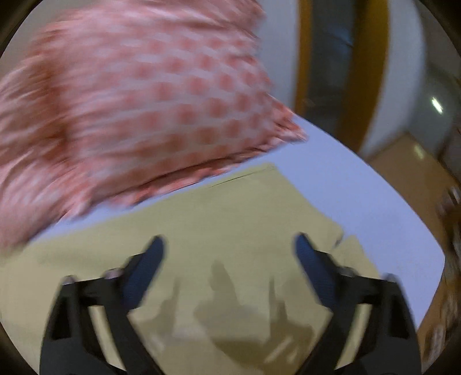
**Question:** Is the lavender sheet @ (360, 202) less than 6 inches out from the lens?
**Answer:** No

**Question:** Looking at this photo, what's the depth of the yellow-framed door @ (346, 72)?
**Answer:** Around 959 millimetres.

